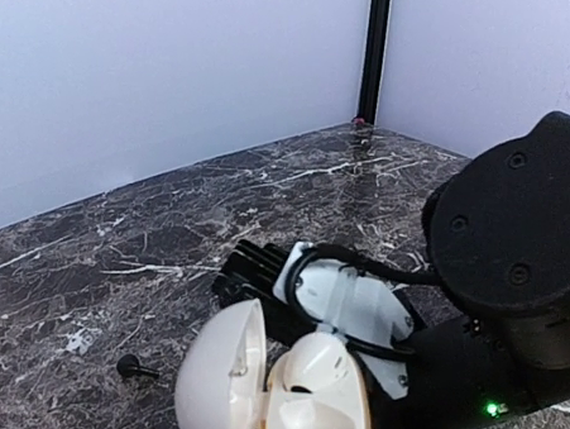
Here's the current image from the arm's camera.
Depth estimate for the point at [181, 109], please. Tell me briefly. From where the picture was taken, the point at [181, 109] is about 62.7 centimeters away.
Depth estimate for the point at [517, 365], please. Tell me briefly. From where the picture was taken, the point at [517, 365] is about 14.8 centimeters away.
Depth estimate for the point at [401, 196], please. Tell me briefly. From where the picture was taken, the point at [401, 196] is about 57.1 centimeters away.
